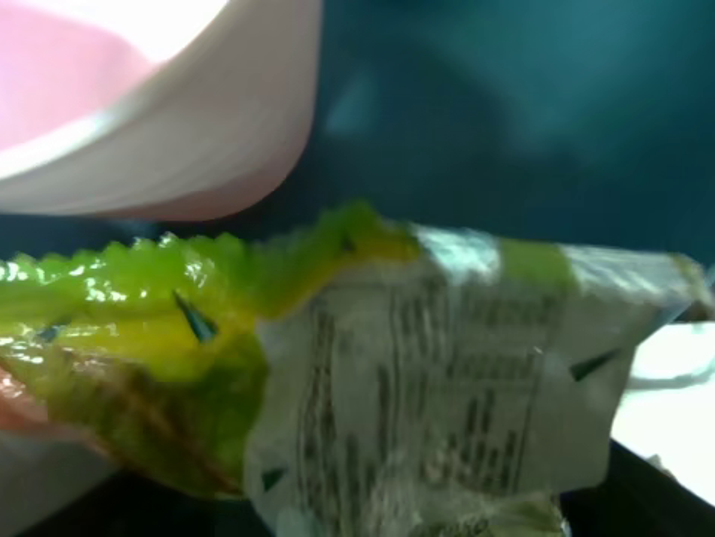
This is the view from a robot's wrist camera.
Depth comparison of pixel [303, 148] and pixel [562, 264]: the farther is pixel [303, 148].
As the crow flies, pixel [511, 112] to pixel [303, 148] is fifty-six millimetres.
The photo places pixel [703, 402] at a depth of one hundred fifteen millimetres.
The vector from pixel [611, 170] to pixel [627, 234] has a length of twenty millimetres.
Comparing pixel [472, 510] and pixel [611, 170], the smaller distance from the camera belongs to pixel [472, 510].
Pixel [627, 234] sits ninety-eight millimetres from the camera.
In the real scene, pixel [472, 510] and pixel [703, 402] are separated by eighty-one millimetres, point to point.
